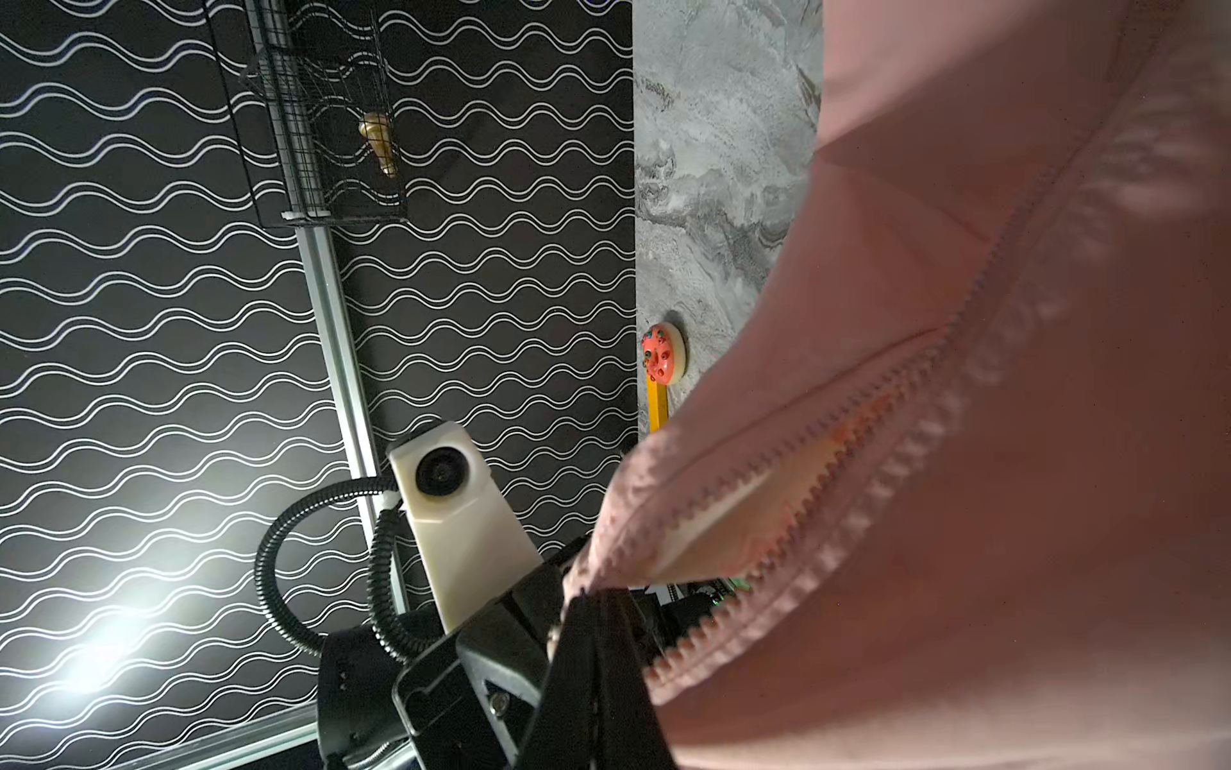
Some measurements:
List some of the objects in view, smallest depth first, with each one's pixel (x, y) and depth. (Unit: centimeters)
gold figurine: [375, 127], 38.4 cm
black wire basket: [318, 70], 47.5 cm
red cream round object: [664, 358], 48.4 cm

